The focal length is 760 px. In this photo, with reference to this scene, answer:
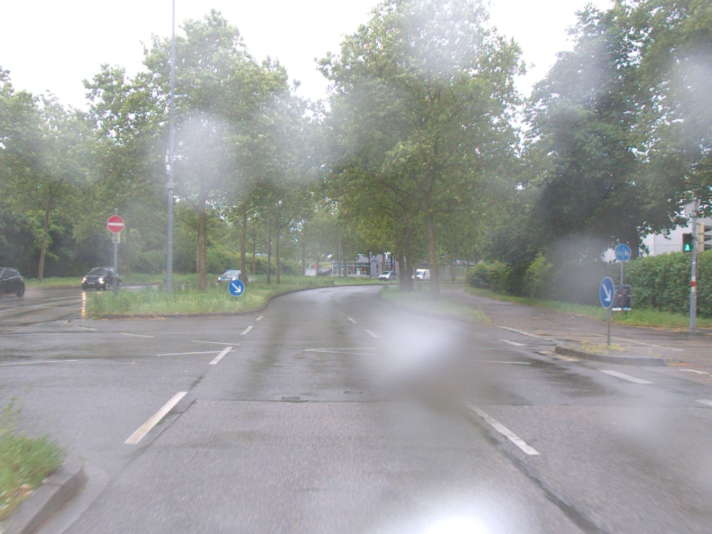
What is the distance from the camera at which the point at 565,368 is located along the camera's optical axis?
12661mm

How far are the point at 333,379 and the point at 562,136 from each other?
102ft

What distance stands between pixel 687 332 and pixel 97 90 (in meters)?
28.7

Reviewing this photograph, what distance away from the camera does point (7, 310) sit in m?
27.8

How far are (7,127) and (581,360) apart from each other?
113 feet

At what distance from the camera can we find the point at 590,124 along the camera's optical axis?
1490 inches

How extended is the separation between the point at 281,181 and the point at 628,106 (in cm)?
2184

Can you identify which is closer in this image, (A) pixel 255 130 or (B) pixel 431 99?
(A) pixel 255 130

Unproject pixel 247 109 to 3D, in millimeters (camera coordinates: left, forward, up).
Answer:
(4754, 33502, 6617)

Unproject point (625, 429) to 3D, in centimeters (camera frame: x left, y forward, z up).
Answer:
(-273, 779, -157)

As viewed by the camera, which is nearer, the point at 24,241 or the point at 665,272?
the point at 665,272

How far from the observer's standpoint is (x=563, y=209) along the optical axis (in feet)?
123

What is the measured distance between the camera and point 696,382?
11558 millimetres

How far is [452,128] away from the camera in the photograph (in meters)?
36.6

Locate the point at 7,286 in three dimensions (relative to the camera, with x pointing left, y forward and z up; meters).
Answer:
(16.75, 36.51, -0.88)

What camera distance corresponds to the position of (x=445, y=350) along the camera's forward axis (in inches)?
601

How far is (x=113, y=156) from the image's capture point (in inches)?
1349

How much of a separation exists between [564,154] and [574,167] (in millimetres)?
831

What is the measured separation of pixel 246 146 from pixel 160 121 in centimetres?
379

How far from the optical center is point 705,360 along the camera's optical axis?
14415 millimetres

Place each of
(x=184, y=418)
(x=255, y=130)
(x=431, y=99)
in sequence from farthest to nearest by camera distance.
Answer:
(x=431, y=99), (x=255, y=130), (x=184, y=418)

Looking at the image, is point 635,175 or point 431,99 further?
point 431,99

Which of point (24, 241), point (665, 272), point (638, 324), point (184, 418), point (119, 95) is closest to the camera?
point (184, 418)
